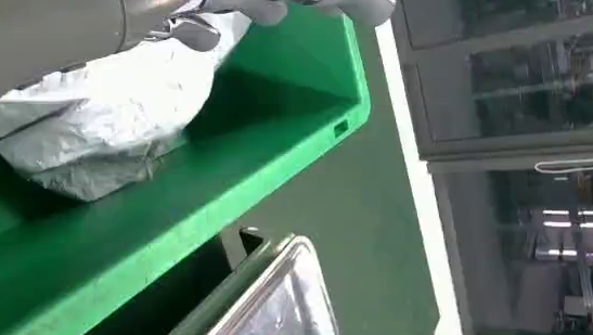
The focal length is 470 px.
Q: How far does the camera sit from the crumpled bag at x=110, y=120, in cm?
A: 23.0 cm
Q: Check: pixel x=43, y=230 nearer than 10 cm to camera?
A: no
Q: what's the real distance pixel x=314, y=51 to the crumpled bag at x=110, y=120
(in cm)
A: 17.4 cm
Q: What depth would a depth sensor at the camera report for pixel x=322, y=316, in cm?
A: 33.6 cm
